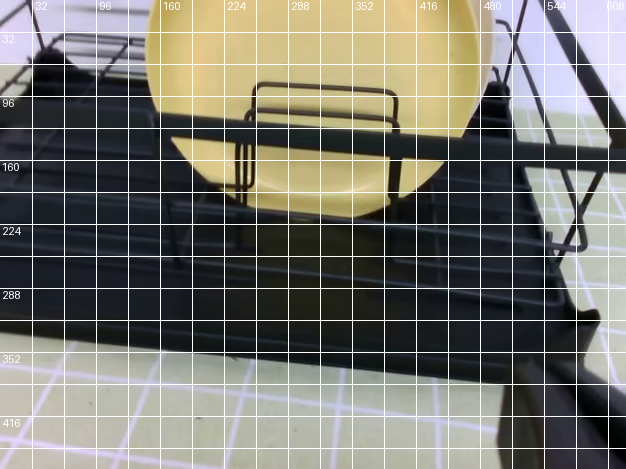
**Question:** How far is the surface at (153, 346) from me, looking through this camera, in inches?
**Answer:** 12.3

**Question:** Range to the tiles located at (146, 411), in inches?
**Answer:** 11.2

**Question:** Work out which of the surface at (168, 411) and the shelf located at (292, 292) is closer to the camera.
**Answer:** surface at (168, 411)

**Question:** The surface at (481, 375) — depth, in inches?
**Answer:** 12.2

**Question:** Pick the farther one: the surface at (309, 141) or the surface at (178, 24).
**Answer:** surface at (178, 24)

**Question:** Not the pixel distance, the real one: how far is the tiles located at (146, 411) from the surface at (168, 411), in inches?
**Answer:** 0.4

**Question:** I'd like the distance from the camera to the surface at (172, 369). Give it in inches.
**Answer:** 11.9

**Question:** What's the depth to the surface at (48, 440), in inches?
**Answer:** 10.6

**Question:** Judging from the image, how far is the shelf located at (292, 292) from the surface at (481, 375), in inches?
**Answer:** 4.4

